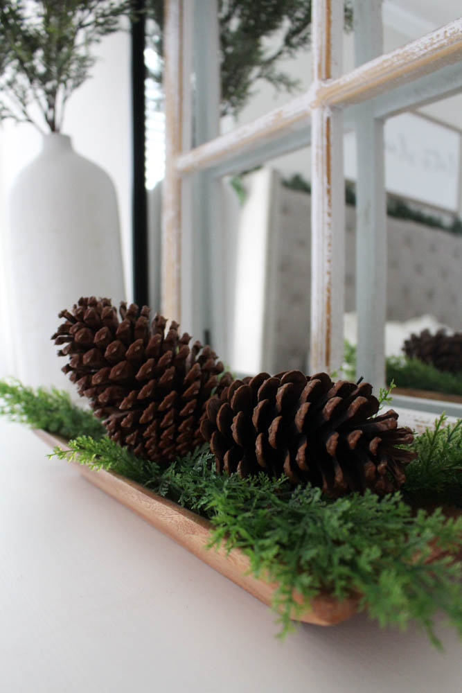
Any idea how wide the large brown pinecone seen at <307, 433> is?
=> Roughly 3.5 inches.
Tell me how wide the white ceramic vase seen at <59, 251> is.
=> 6.5 inches
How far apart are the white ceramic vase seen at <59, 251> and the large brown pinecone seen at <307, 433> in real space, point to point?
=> The distance is about 22.0 inches.
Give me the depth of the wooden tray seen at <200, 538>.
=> Somewhere near 19.3 inches.
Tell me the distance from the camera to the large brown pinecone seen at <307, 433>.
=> Maybe 20.0 inches.
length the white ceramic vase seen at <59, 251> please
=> I'd say 14.2 inches.
